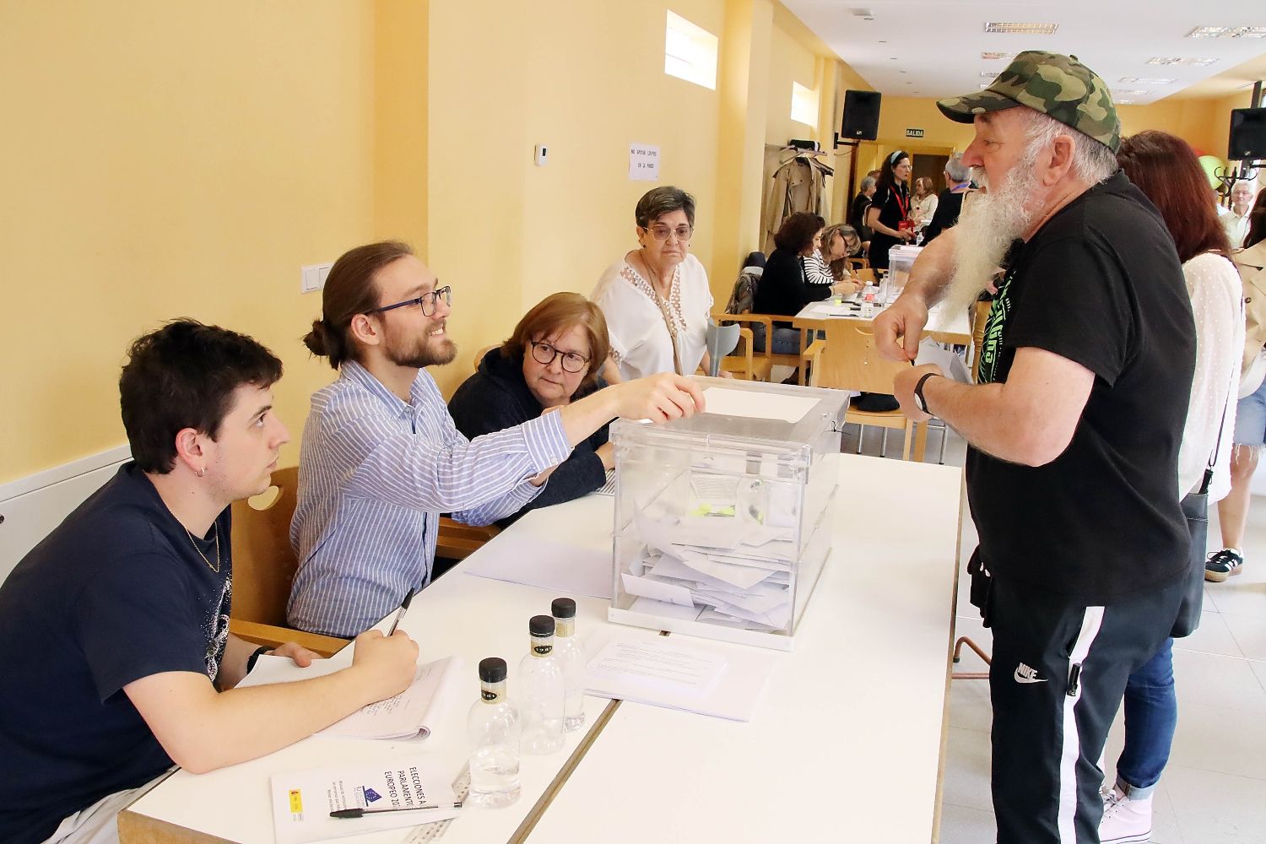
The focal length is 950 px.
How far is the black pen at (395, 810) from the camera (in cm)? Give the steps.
Opposite edges: (328, 814), (461, 807)
True size across the line of sight ~ 15.7 cm
Size in the image = sqrt((461 - 328)**2 + (814 - 807)**2) = 133 px
Distance from the camera = focal length * true size / size in the image = 950 * 15.7 / 133 = 112.1 cm
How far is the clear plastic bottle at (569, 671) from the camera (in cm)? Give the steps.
Opposite edges: (561, 597), (579, 729)
True size across the line of sight ~ 18.8 cm
Size in the image = sqrt((579 - 561)**2 + (729 - 597)**2) = 133 px
Distance from the camera = focal length * true size / size in the image = 950 * 18.8 / 133 = 134.3 cm
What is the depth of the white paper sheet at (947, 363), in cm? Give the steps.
Opposite edges: (918, 349), (970, 371)
True size across the line of sight ~ 11.1 cm
Size in the image = sqrt((970 - 918)**2 + (371 - 349)**2) = 56 px
Distance from the camera = focal length * true size / size in the image = 950 * 11.1 / 56 = 188.3 cm
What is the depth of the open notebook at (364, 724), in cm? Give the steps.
Opposite edges: (238, 684), (438, 703)
True size across the line of sight ~ 29.0 cm
Size in the image = sqrt((438 - 238)**2 + (703 - 684)**2) = 201 px
Distance from the camera = focal length * true size / size in the image = 950 * 29.0 / 201 = 137.1 cm
